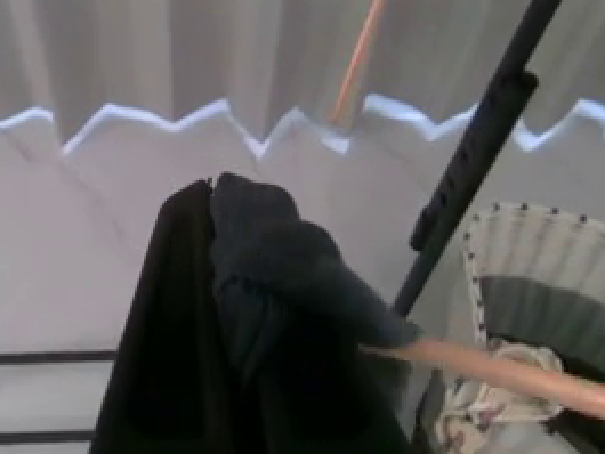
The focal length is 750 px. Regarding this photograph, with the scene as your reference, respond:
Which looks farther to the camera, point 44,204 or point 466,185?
point 44,204

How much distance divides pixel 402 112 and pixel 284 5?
1.447 ft

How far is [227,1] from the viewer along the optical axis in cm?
135.1

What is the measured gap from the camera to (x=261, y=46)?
139.5 cm

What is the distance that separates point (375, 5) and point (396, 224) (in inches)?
17.25

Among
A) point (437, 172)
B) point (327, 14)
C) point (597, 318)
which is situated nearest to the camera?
point (597, 318)

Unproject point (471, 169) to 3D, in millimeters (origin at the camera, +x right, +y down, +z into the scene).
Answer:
(167, -58, 802)

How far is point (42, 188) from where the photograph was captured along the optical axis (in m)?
1.435

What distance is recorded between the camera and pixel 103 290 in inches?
52.63

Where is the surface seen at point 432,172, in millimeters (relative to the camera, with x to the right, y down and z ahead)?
(257, -112, 1595)

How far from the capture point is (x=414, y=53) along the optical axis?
1.515 m

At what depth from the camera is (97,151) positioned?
4.932ft

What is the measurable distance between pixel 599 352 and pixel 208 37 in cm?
84.7

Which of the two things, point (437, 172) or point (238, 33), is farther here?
point (437, 172)

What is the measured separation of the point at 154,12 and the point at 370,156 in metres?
0.549

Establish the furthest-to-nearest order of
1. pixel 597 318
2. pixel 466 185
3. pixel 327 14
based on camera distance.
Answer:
1. pixel 327 14
2. pixel 597 318
3. pixel 466 185

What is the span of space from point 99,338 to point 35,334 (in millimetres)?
117

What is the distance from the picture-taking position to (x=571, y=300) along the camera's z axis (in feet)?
3.669

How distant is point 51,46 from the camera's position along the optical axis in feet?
4.342

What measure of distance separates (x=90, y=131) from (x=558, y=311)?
94.9 centimetres

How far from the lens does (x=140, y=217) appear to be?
1425 mm

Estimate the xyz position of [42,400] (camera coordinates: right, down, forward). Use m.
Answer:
(-0.440, 0.298, 1.203)

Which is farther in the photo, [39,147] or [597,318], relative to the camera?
[39,147]
